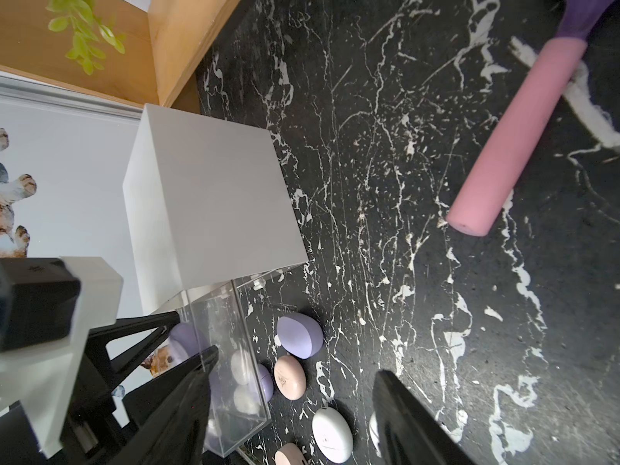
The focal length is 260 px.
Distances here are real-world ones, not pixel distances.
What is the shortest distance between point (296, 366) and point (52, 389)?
9.36 inches

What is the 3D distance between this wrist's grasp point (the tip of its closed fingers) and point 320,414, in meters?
0.24

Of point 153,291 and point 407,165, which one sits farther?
point 153,291

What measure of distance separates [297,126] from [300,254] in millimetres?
138

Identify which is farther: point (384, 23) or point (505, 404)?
point (384, 23)

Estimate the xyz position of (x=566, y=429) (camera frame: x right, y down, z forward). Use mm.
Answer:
(153, 111, 167)

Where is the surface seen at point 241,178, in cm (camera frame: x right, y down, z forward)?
(-7.6, -5.5, 28.3)

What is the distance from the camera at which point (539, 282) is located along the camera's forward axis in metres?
0.17

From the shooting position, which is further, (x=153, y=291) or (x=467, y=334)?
(x=153, y=291)

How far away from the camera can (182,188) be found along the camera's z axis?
23.2 centimetres

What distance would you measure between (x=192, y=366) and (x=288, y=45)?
32.6cm

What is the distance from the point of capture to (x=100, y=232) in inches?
25.17

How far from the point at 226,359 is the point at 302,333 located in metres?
0.10

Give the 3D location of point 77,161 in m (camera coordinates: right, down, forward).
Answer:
(-0.589, -0.167, 0.616)

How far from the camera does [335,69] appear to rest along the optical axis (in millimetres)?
259

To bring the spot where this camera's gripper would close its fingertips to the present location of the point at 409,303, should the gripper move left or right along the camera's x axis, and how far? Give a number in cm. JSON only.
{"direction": "right", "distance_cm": 9.0}

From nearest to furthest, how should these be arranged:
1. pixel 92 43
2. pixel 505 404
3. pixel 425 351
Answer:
pixel 505 404, pixel 425 351, pixel 92 43

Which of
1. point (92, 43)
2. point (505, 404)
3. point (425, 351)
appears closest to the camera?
point (505, 404)

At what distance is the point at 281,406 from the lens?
37.1cm

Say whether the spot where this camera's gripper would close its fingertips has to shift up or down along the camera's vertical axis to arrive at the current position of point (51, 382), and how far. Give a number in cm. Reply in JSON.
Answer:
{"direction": "down", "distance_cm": 2.6}

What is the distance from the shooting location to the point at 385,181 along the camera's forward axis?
233 mm

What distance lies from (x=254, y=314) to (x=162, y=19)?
0.43 m

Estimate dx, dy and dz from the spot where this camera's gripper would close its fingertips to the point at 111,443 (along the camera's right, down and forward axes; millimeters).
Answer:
(-120, 74, 61)

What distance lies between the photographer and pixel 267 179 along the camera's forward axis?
308 millimetres

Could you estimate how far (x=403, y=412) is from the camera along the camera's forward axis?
0.07m

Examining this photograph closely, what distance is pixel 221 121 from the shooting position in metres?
0.29

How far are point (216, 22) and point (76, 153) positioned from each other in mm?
601
